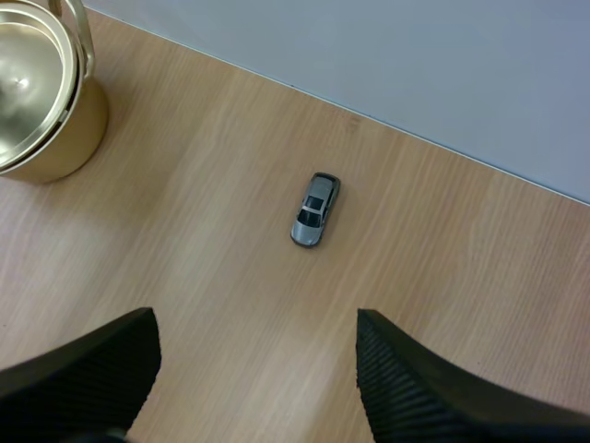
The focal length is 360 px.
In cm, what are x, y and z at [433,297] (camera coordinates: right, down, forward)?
(11.3, 6.0, 29.4)

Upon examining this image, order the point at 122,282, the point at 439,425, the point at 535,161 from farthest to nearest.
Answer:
the point at 122,282 → the point at 535,161 → the point at 439,425

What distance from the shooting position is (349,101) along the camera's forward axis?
323 mm

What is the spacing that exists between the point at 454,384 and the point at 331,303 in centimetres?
23.7

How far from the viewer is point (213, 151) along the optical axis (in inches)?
13.57

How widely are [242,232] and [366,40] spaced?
0.183 meters

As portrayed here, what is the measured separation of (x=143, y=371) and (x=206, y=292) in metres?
0.218

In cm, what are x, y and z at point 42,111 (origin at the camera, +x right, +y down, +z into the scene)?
(-21.0, -9.4, 29.2)

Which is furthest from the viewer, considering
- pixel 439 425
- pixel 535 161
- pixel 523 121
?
pixel 535 161

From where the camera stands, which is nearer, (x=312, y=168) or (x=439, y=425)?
(x=439, y=425)

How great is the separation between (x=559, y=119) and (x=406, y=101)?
0.340 ft

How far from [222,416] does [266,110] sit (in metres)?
0.277

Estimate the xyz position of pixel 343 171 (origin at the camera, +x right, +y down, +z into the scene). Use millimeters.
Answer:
(42, -49, 325)

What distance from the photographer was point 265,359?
30.0 cm

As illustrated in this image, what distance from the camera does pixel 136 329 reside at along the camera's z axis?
10.0cm

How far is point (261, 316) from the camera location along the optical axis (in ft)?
1.009

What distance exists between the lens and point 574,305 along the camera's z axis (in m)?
0.279

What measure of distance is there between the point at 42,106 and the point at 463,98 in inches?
12.92

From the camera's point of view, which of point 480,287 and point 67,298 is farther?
point 67,298

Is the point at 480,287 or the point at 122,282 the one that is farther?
the point at 122,282

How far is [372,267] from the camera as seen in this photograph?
305 mm

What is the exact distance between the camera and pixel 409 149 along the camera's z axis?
322 millimetres

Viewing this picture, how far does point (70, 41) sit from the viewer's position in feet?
0.990
